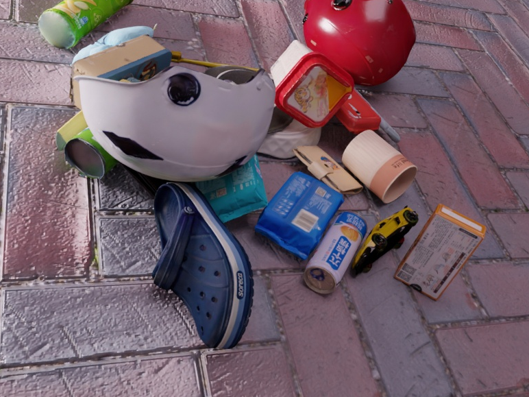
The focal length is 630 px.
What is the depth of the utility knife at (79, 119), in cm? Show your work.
Edges: (56, 145), (132, 77)
Real span across the line of sight ~ 15.4 cm
Span in pixels = sqrt((132 - 56)**2 + (145 - 77)**2) = 102 px
Depth = focal length * real span / span in pixels = 630 * 15.4 / 102 = 95.1 cm
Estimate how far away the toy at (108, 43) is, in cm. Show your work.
Edges: (74, 56), (155, 27)
Real span across the line of sight ~ 14.6 cm
Span in pixels = sqrt((155 - 74)**2 + (56 - 27)**2) = 86 px
Depth = focal length * real span / span in pixels = 630 * 14.6 / 86 = 107.0 cm
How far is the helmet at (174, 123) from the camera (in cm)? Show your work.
Edges: (80, 108), (273, 108)
Real span across the line of sight ~ 26.1 cm
Span in pixels = 273 - 80 = 193 px
Depth = focal length * real span / span in pixels = 630 * 26.1 / 193 = 85.2 cm
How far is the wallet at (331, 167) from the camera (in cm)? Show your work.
Edges: (298, 146), (353, 194)
Real span across the line of sight ~ 12.3 cm
Span in pixels = sqrt((353 - 298)**2 + (194 - 146)**2) = 73 px
Depth = focal length * real span / span in pixels = 630 * 12.3 / 73 = 106.2 cm
